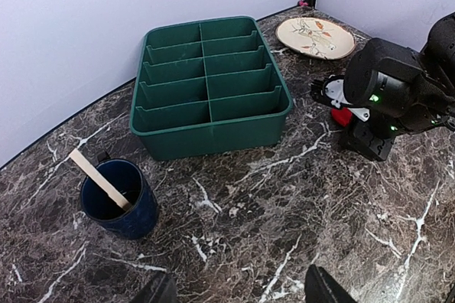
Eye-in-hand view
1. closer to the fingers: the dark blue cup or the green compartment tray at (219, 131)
the dark blue cup
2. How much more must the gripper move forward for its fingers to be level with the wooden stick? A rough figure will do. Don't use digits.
twenty centimetres
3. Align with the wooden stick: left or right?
left
